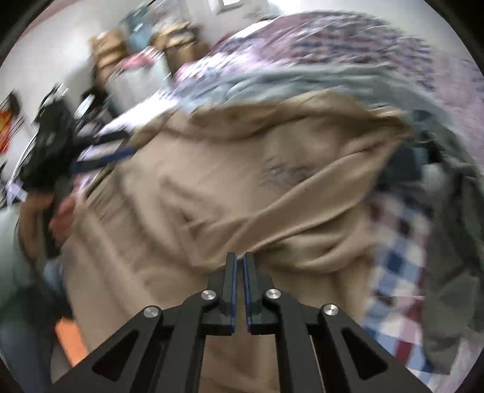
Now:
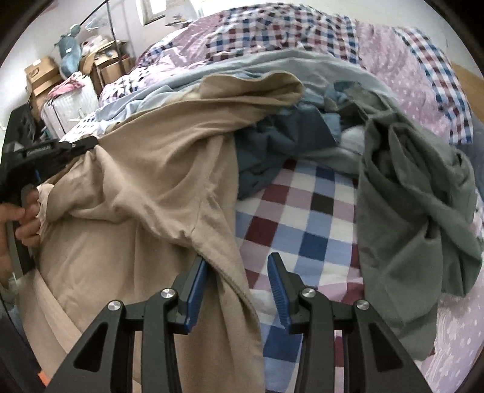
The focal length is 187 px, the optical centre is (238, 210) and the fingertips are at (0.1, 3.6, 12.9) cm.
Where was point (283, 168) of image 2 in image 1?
[379, 190]
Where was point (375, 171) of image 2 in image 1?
[449, 212]
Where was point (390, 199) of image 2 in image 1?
[454, 238]
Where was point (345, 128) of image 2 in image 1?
[426, 163]
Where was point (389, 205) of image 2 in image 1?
[452, 244]
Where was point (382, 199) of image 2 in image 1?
[448, 237]
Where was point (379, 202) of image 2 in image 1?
[446, 239]
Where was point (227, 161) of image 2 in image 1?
[344, 183]
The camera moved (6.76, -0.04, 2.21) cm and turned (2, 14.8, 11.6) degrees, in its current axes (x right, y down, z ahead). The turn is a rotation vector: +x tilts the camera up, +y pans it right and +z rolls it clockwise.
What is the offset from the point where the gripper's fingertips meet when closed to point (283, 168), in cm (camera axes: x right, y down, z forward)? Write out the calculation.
Match in image 1: (379, 190)
Lens distortion: too large to triangulate
Estimated depth ≈ 20.9 cm
Right of the camera ≈ 5.2 cm
Down from the camera ≈ -4.8 cm
Offset = (right, down, depth) - fingertips = (5.2, -4.8, 20.9) - (0.1, 3.6, 12.9) = (5.1, -8.4, 8.0) cm
If I closed now, would that point be between the fingertips? no
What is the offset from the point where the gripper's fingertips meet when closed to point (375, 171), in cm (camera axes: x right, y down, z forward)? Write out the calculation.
Match in image 1: (449, 212)
Lens distortion: too large to triangulate
Estimated depth ≈ 13.1 cm
Right of the camera ≈ 12.2 cm
Down from the camera ≈ -3.5 cm
Offset = (right, down, depth) - fingertips = (12.2, -3.5, 13.1) - (0.1, 3.6, 12.9) = (12.1, -7.1, 0.2) cm
If I closed now, would that point be between the fingertips? no
